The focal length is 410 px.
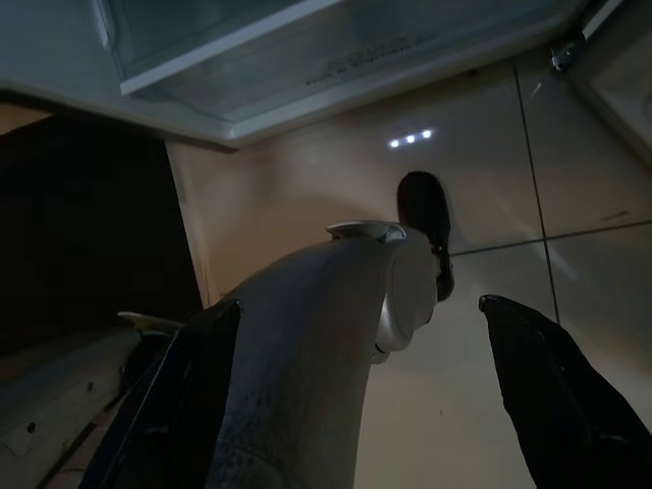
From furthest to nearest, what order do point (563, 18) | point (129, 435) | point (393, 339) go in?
point (563, 18)
point (393, 339)
point (129, 435)

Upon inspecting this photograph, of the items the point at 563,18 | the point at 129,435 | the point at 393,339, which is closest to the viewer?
the point at 129,435

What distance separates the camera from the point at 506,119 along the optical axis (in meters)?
0.513

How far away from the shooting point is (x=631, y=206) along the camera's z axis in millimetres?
499

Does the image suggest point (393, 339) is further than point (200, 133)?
No

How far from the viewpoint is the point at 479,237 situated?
1.792ft

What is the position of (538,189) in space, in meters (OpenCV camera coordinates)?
(0.267, -0.062, 0.518)

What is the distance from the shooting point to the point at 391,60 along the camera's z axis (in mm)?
460

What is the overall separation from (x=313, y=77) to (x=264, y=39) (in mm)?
171

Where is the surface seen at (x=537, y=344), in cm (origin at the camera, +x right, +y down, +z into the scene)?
(4.3, 2.1, 8.4)

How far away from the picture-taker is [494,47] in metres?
0.458

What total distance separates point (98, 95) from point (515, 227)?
19.07 inches

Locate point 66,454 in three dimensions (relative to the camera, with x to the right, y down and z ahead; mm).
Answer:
(-171, 142, 272)

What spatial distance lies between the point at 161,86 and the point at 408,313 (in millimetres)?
284

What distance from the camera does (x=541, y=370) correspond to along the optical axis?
0.081 m

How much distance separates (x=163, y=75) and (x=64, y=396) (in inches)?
9.35

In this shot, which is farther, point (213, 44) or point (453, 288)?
point (453, 288)

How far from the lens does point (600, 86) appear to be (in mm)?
433

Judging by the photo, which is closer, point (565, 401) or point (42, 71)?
point (565, 401)

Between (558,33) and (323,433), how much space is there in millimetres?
500

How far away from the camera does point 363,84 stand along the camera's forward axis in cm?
49.9

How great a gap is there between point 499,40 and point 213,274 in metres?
0.503

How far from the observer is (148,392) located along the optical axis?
7.3 cm
